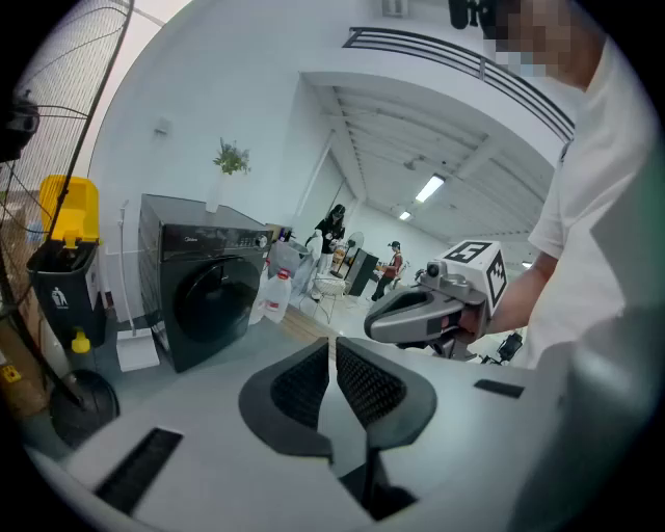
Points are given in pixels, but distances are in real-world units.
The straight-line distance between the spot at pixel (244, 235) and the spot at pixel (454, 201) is 3.70 meters.
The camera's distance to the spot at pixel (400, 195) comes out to 3.93 meters.
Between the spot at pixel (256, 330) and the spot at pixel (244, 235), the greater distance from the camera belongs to the spot at pixel (256, 330).
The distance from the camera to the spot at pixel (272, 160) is 1.40 meters.
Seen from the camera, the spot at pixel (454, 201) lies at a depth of 2.63 meters.
